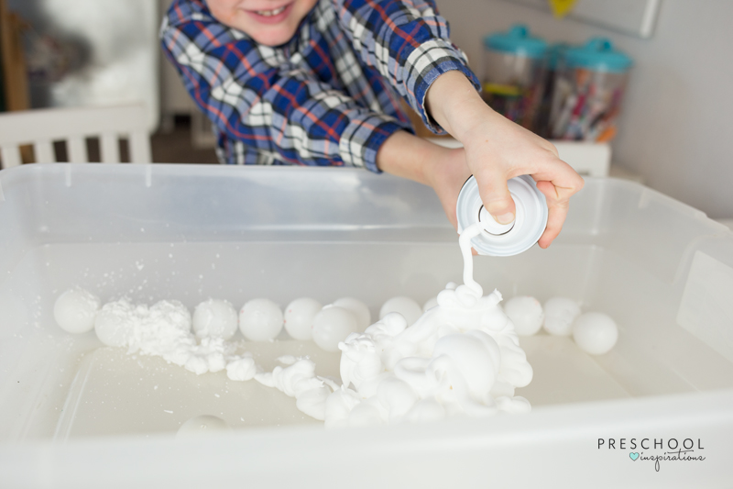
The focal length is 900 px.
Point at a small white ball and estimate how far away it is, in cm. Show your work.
Pixel: (202, 427)
Opposite edges: (176, 433), (228, 425)
Apparent size = sqrt((228 - 176)^2 + (433 - 425)^2) = 53 px
True size ≈ 4.3 cm
Distance = focal length * true size / apparent size = 900 * 4.3 / 53 = 73.0 cm
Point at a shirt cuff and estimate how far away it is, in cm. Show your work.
Pixel: (430, 72)
Opposite edges: (418, 113), (446, 40)
Apparent size = sqrt((446 - 418)^2 + (113 - 40)^2) = 78 px
True size ≈ 7.0 cm
Distance = focal length * true size / apparent size = 900 * 7.0 / 78 = 80.8 cm
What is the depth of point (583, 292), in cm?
95.8
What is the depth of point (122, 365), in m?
0.82
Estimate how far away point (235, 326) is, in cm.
87.0
